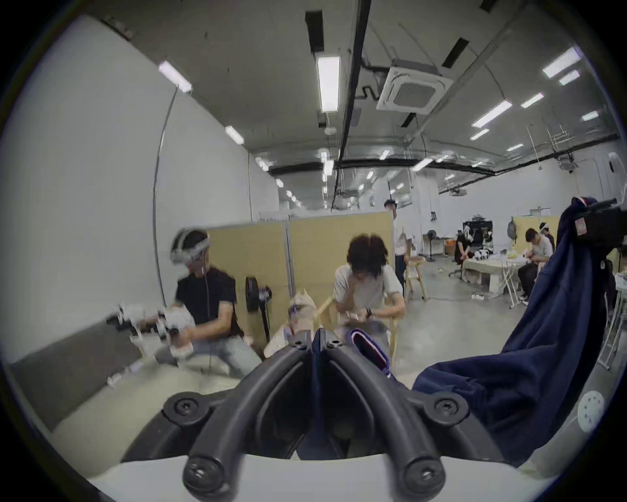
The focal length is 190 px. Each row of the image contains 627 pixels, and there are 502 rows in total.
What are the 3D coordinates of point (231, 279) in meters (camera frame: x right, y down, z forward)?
(-0.511, 0.169, 1.071)

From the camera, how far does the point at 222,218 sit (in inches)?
93.63

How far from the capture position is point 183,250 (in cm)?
84.3

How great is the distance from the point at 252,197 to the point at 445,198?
736.4 centimetres

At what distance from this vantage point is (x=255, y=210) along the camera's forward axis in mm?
3675

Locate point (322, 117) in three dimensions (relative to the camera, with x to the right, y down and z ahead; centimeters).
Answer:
(29.3, -441.5, 506.5)

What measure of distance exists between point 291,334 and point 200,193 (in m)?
1.852

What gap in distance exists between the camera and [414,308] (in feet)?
8.356

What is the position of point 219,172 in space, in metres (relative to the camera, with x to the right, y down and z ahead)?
(-1.359, -1.152, 2.299)

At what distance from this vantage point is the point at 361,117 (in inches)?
205.91

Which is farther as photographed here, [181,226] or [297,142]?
[297,142]

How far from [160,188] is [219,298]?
4.014 ft

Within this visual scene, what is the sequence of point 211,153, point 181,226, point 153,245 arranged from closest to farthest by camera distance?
point 153,245
point 181,226
point 211,153

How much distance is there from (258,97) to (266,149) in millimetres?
2752

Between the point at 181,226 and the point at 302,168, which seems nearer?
the point at 181,226

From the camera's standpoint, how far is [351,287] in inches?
47.61

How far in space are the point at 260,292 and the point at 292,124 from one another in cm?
602.9

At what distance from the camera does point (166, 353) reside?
881mm

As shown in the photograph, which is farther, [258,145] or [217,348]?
[258,145]

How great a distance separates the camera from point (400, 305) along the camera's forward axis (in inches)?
40.72

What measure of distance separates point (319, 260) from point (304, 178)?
220.15 inches

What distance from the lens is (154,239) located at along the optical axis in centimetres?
120.1

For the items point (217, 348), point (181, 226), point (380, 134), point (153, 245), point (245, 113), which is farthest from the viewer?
point (380, 134)
